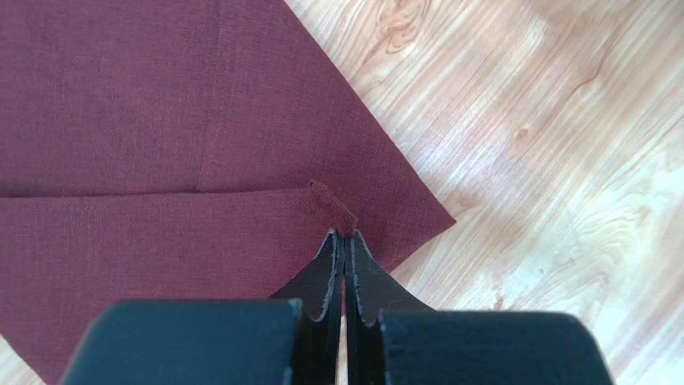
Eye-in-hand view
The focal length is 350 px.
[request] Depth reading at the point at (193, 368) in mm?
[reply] 30 mm
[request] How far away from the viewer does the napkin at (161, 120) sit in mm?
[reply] 210 mm
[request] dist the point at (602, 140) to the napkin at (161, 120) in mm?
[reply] 274 mm
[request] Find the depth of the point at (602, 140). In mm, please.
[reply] 216 mm
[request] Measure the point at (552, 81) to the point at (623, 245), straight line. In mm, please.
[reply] 111 mm
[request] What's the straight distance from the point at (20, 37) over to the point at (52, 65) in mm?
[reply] 23 mm
